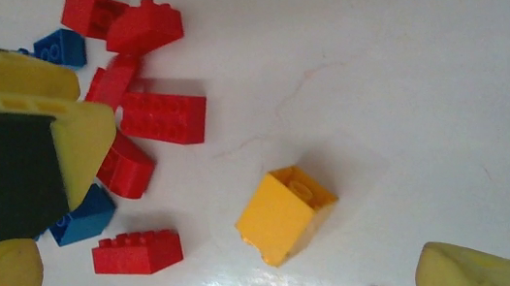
If we only count the gripper's forward direction, how far is the yellow block lego at pixel (x=289, y=206) from the fingertips? A rough figure will do.
=> 8 centimeters
How far across, left or right, is the yellow block lego at pixel (x=289, y=206) from the jaws? A rough figure will do.
=> 3 centimeters to the right
